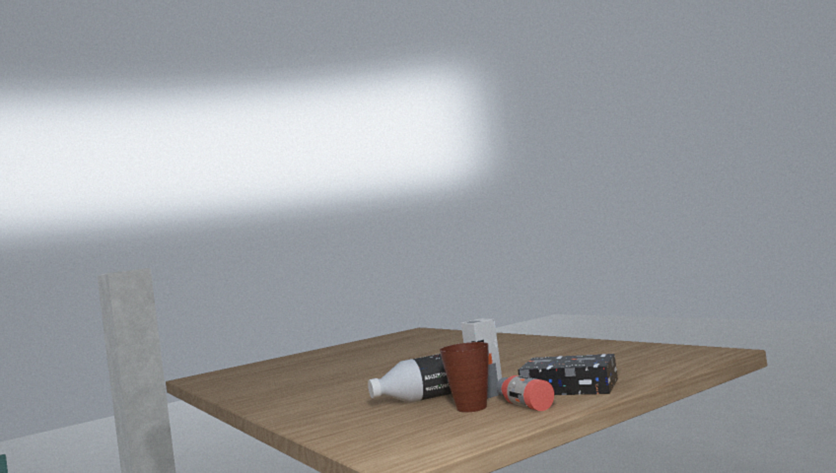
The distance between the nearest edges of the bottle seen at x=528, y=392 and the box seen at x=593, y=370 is 1.6 centimetres.
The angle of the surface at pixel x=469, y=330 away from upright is 1 deg.
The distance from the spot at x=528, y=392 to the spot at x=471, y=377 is 8.9 centimetres.
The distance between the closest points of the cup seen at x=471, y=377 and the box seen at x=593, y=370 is 5.7 centimetres.
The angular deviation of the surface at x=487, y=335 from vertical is 0 deg.
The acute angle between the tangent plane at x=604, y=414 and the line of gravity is 1 deg.
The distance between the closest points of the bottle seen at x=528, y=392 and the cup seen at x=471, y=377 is 1.6 centimetres.
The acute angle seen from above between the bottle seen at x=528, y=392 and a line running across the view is 62 deg.
